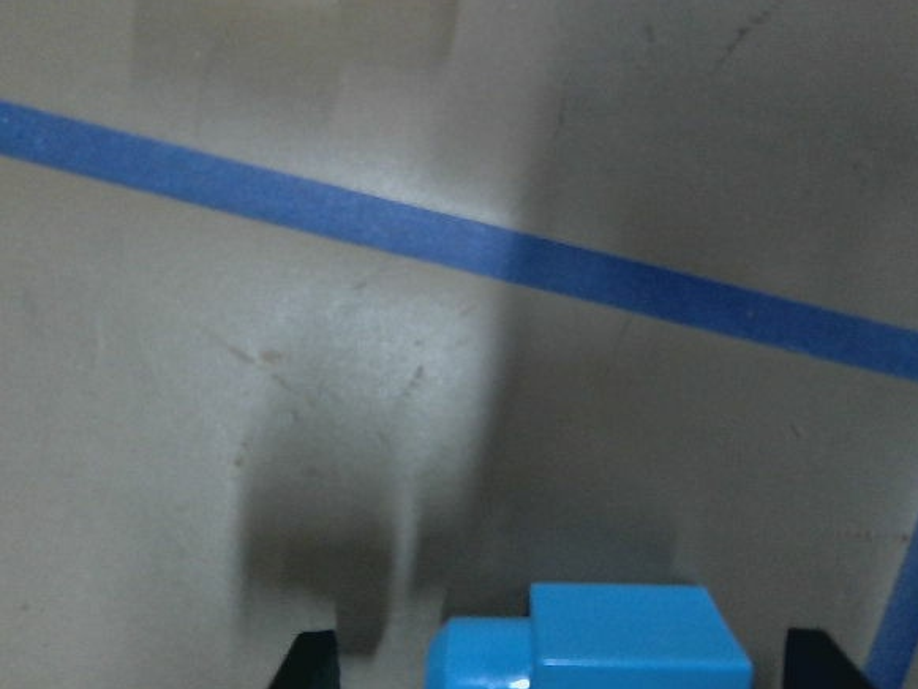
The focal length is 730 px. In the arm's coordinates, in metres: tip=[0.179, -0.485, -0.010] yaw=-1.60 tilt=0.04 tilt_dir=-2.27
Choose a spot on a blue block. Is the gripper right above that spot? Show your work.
Blue block: at (617, 669)
Spot straight below the gripper: (566, 641)
Gap right in the picture ≈ 0.005 m
Gap up in the picture ≈ 0.011 m (measured parallel to the ground, though from here the point appears below the landing spot)
Picture right, in the arm's axes = (cos(yaw), sin(yaw)) = (cos(-1.60), sin(-1.60)) = (-0.029, -1.000)
Picture up, in the arm's axes = (-sin(yaw), cos(yaw)) = (1.000, -0.029)
Move = gap right × picture right + gap up × picture up = 0.005 × (-0.029, -1.000) + 0.011 × (1.000, -0.029) = (0.011, -0.005) m
Goal = tip + move = (0.179, -0.485) + (0.011, -0.005) = (0.190, -0.490) m
Length of the move = √(0.011² + (-0.005)²) = 0.012 m
Lined up (within 0.02 m)? 0.012 < 0.02, so yes
